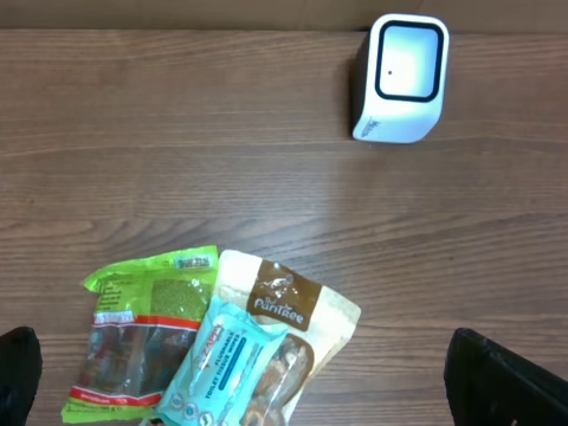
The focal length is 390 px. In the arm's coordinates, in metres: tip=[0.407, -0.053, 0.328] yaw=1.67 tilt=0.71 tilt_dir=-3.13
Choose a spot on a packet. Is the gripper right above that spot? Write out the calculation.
Packet: pixel (237, 343)
Where the gripper would land: (213, 322)
Gap right in the picture ≈ 0.022 m
Gap up in the picture ≈ -0.018 m
Picture right, in the arm's axes = (cos(yaw), sin(yaw)) = (cos(1.67), sin(1.67)) = (-0.099, 0.995)
Picture up, in the arm's axes = (-sin(yaw), cos(yaw)) = (-0.995, -0.099)
Move = gap right × picture right + gap up × picture up = 0.022 × (-0.099, 0.995) + (-0.018) × (-0.995, -0.099) = (0.016, 0.024) m
Goal = tip + move = (0.407, -0.053) + (0.016, 0.024) = (0.423, -0.029) m
Length of the move = √(0.016² + 0.024²) = 0.029 m
Lined up (within 0.02 m)? 0.029 ≥ 0.02, so no
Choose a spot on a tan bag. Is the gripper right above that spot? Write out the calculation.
Tan bag: pixel (281, 297)
Where the gripper would land: (213, 322)
Gap right in the picture ≈ 0.071 m
Gap up in the picture ≈ 0.026 m
Picture right, in the arm's axes = (cos(yaw), sin(yaw)) = (cos(1.67), sin(1.67)) = (-0.099, 0.995)
Picture up, in the arm's axes = (-sin(yaw), cos(yaw)) = (-0.995, -0.099)
Move = gap right × picture right + gap up × picture up = 0.071 × (-0.099, 0.995) + 0.026 × (-0.995, -0.099) = (-0.033, 0.068) m
Goal = tip + move = (0.407, -0.053) + (-0.033, 0.068) = (0.374, 0.015) m
Length of the move = √((-0.033)² + 0.068²) = 0.076 m
Lined up (within 0.02 m)? 0.076 ≥ 0.02, so no
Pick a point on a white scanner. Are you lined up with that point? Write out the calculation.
White scanner: pixel (399, 70)
Where the gripper would land: (213, 322)
Gap right in the picture ≈ 0.196 m
Gap up in the picture ≈ 0.269 m
Picture right, in the arm's axes = (cos(yaw), sin(yaw)) = (cos(1.67), sin(1.67)) = (-0.099, 0.995)
Picture up, in the arm's axes = (-sin(yaw), cos(yaw)) = (-0.995, -0.099)
Move = gap right × picture right + gap up × picture up = 0.196 × (-0.099, 0.995) + 0.269 × (-0.995, -0.099) = (-0.287, 0.168) m
Goal = tip + move = (0.407, -0.053) + (-0.287, 0.168) = (0.120, 0.115) m
Length of the move = √((-0.287)² + 0.168²) = 0.333 m
Lined up (within 0.02 m)? 0.333 ≥ 0.02, so no
